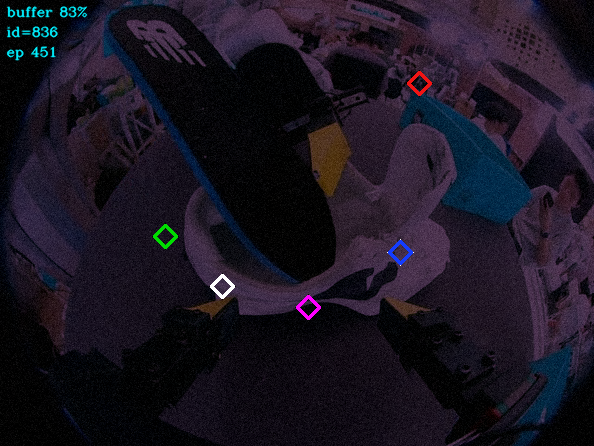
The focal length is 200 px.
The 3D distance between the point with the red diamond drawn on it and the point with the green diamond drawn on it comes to 5.282 m.
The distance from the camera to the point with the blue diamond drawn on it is 0.151 m.
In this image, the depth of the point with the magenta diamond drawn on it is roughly 0.192 m.
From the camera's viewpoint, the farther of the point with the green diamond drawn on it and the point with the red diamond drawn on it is the point with the red diamond drawn on it.
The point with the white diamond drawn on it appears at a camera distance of 0.124 m.
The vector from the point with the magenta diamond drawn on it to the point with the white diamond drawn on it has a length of 0.100 m.
